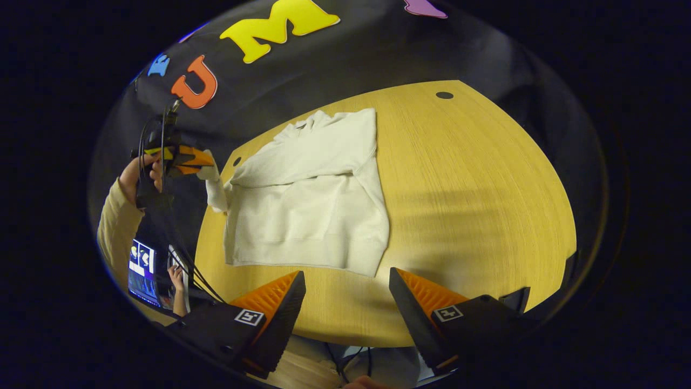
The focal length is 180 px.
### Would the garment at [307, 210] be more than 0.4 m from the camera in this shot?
no

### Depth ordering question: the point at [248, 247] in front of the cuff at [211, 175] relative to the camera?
no

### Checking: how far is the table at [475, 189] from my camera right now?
0.224 m

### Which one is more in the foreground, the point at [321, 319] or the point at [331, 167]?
the point at [321, 319]

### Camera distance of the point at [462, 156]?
0.260 m

